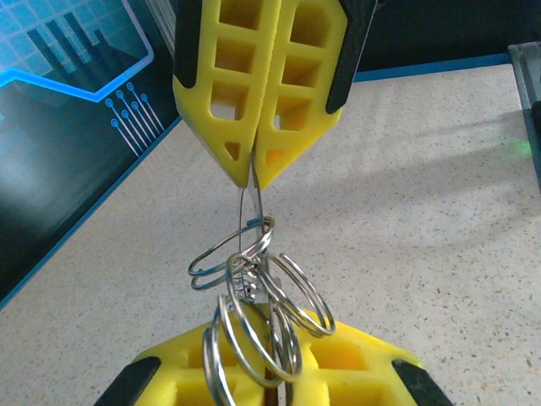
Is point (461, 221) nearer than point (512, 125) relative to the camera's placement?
Yes

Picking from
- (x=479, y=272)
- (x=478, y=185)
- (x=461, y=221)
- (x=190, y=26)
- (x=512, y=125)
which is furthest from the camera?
(x=512, y=125)

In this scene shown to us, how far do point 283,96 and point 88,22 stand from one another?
0.76 metres

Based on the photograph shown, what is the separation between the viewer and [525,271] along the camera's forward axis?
1.017 ft

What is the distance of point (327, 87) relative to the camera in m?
0.10

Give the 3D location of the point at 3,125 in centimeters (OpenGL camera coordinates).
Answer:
(-44.4, 12.8, -54.3)

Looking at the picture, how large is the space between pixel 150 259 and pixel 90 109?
1.256 ft

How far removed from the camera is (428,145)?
0.48m

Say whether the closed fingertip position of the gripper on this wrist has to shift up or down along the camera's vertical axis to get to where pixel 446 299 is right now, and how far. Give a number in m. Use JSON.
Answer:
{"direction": "down", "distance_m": 0.059}

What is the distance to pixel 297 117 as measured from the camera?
0.11 metres

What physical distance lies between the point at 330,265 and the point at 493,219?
0.19m

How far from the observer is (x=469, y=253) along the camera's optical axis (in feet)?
1.12

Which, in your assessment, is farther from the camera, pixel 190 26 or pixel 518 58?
pixel 518 58

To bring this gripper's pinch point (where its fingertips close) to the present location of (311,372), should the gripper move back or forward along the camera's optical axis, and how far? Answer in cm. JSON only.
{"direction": "back", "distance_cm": 3.3}

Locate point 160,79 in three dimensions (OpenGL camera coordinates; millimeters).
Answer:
(-279, 310, -830)

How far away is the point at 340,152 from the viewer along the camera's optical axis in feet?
1.76

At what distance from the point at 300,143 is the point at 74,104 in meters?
0.69

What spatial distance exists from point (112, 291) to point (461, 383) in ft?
1.41

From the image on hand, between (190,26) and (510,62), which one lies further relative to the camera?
(510,62)

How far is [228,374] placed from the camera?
0.198ft

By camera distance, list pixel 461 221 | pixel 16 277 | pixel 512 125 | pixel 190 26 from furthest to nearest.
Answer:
pixel 16 277, pixel 512 125, pixel 461 221, pixel 190 26

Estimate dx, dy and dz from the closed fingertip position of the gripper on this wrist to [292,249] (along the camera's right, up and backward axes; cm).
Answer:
(2.7, -2.6, -32.6)

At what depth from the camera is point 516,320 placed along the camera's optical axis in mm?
283

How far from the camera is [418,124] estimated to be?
52.6 cm

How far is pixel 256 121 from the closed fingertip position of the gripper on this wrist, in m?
0.06

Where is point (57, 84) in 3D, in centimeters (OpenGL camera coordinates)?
(-40.2, 22.3, -61.3)

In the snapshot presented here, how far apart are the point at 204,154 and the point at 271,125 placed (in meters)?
0.59
